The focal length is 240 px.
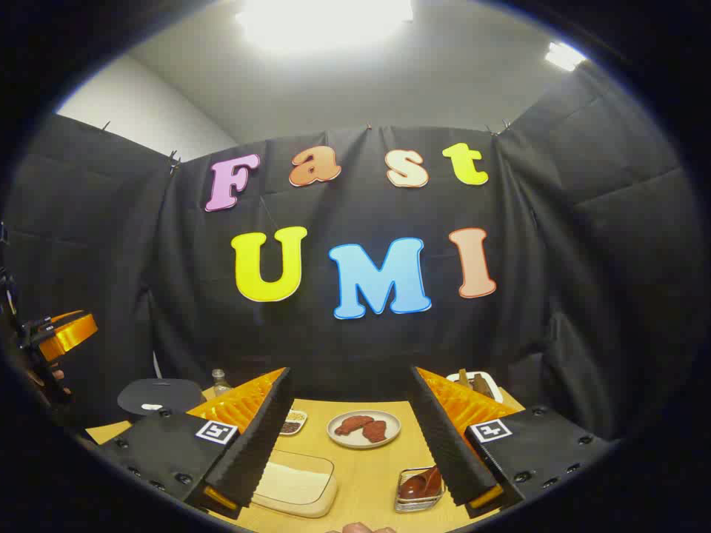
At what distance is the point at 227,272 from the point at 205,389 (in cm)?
60.5

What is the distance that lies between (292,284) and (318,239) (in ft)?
0.701

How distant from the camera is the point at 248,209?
0.906m

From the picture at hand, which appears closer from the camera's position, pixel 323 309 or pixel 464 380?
pixel 464 380

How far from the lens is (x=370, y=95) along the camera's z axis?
5.345 ft

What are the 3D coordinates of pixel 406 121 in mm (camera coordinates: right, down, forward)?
(518, -1669, 1927)

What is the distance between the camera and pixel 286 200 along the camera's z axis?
910 mm

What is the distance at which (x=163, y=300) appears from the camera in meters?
0.815

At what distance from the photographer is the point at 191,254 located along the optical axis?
866 mm

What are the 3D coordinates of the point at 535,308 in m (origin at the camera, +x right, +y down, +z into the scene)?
(0.751, 0.189, 0.759)

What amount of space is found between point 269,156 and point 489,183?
105.2cm

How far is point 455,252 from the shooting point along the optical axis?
0.856 metres

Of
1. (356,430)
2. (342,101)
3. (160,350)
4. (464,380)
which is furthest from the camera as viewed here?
(342,101)

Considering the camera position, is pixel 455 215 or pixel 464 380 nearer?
pixel 464 380

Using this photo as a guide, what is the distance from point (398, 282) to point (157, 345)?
112.2 cm

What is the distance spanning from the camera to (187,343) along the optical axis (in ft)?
2.612

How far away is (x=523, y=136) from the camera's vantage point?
0.755 metres
